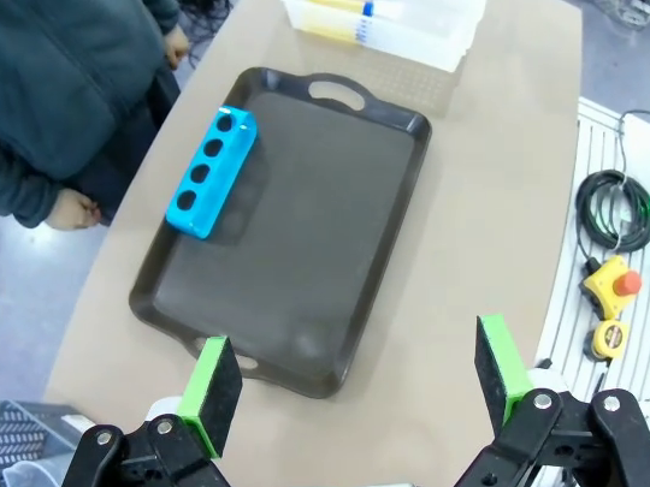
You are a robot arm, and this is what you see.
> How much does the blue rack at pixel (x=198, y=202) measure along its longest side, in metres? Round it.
Around 0.17 m, longest side.
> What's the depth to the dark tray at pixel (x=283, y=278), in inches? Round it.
Approximately 21 in.
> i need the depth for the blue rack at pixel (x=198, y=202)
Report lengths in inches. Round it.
Its depth is about 20 in.
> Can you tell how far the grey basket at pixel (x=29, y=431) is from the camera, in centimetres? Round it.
44 cm, roughly.
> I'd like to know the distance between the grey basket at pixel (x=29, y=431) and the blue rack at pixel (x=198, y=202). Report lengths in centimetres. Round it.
The distance is about 39 cm.
